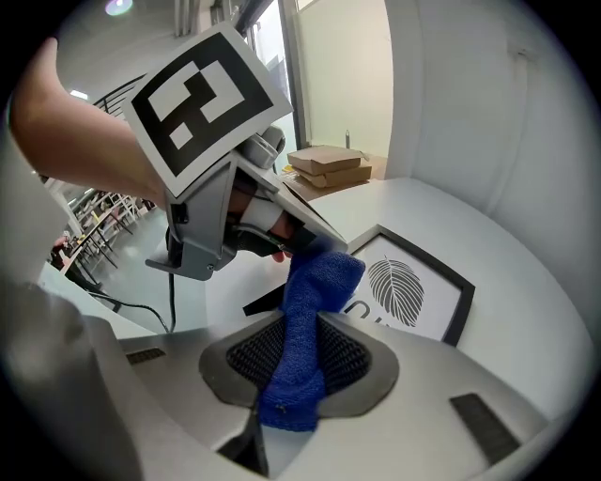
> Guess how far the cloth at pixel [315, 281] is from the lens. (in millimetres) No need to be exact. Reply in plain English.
Its depth is about 95 mm.
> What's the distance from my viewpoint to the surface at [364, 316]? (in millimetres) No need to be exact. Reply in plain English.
109 mm, roughly.
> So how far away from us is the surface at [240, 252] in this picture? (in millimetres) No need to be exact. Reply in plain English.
Roughly 199 mm.
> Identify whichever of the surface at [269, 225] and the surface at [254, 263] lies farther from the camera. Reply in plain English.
The surface at [254, 263] is more distant.
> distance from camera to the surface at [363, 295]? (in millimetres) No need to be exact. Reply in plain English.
I'd say 124 mm.
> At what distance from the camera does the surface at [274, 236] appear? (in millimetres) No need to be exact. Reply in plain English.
About 114 mm from the camera.
